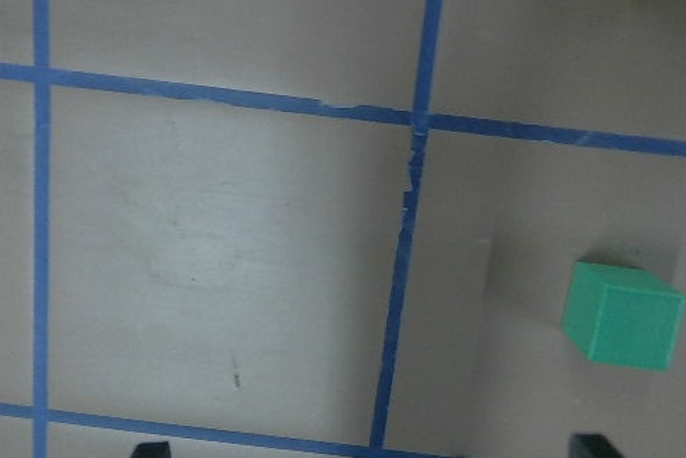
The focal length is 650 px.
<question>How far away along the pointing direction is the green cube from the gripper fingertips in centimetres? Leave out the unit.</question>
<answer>22.3</answer>
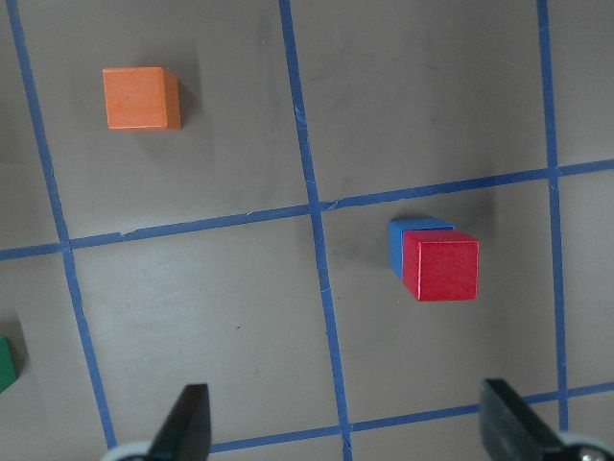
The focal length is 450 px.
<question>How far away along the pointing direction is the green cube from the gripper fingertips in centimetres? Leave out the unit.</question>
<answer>26.9</answer>
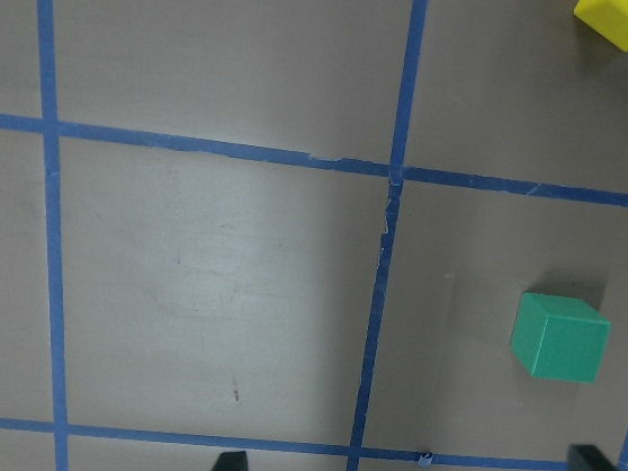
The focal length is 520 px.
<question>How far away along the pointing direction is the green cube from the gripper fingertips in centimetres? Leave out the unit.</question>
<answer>21.2</answer>
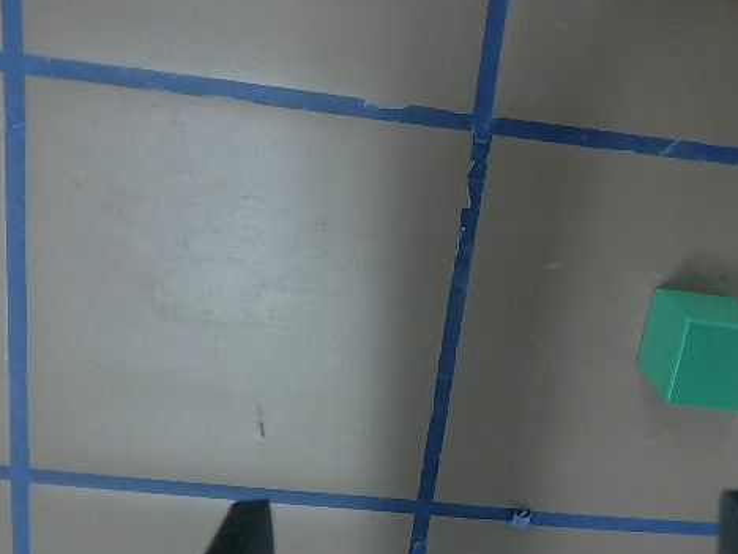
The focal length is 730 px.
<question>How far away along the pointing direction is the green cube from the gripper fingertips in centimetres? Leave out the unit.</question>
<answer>22.1</answer>
